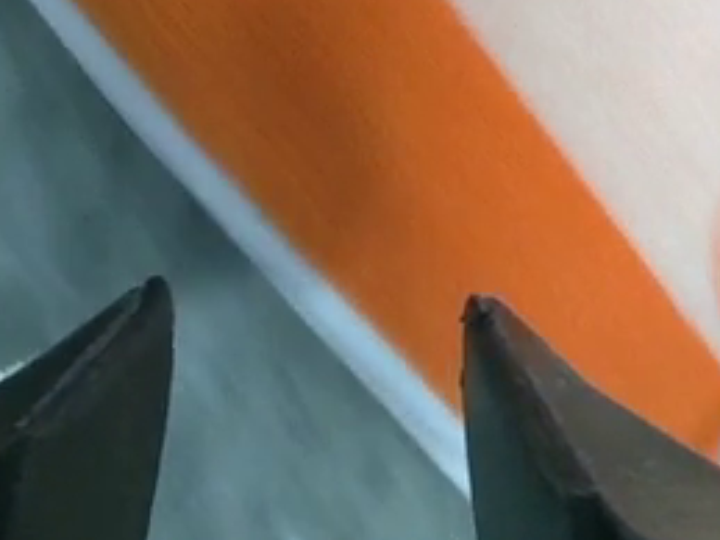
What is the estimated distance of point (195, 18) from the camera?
0.531 ft

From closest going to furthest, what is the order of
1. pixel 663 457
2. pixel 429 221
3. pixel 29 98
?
pixel 663 457, pixel 29 98, pixel 429 221

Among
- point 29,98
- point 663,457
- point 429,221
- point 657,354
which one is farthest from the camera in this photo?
point 657,354

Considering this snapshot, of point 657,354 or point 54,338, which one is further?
point 657,354

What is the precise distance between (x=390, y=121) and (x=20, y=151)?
0.197 ft

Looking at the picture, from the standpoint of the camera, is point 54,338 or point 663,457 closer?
point 663,457

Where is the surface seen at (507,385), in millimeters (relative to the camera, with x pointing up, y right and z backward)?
(-11, 15, -111)

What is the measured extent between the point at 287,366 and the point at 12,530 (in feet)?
0.335

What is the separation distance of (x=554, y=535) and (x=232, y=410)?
110 mm

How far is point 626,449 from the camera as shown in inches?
3.66

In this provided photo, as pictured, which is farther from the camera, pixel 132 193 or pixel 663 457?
pixel 132 193

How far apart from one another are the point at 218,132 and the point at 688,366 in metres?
0.112

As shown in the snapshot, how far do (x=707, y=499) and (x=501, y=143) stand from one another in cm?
11.6

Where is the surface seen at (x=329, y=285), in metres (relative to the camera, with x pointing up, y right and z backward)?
(-0.002, -0.005, -0.186)

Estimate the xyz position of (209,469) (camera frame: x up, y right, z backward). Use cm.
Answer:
(-3.3, -2.5, -18.7)

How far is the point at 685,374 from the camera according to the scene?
22.3cm

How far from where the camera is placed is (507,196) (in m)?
0.196

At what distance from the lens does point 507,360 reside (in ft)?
0.385

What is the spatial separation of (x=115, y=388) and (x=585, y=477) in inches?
2.12

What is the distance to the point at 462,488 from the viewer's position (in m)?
0.212

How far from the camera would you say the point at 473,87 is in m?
0.186

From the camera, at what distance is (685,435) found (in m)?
0.226

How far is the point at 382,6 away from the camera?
174 millimetres
